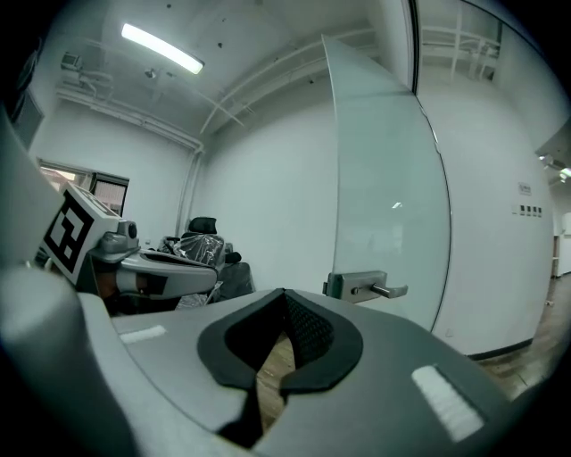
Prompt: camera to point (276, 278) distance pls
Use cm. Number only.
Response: 126.0

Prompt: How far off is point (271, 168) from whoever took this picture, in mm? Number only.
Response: 1411

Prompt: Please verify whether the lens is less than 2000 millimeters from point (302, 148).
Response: yes

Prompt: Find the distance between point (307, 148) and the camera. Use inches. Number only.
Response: 48.2

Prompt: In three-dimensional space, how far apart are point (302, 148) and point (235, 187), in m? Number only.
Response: 0.964

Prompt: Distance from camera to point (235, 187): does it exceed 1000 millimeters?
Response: yes

